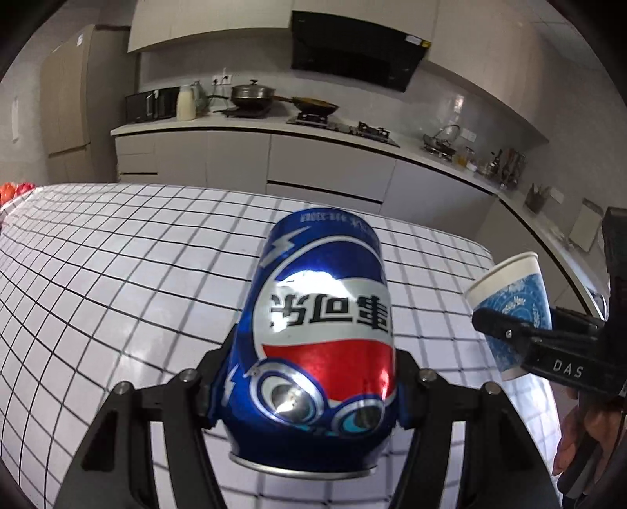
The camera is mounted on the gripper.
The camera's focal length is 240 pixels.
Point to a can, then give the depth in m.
[319, 340], 0.073 metres
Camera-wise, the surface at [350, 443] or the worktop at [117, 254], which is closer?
the surface at [350, 443]
